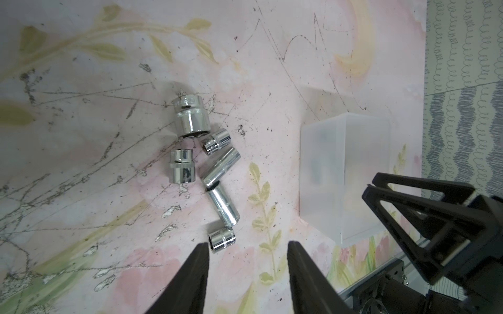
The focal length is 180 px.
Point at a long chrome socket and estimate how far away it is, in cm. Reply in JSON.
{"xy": [228, 159], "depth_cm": 18.9}
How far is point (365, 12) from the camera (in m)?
0.34
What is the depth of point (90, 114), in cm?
14.4
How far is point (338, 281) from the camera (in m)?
0.32
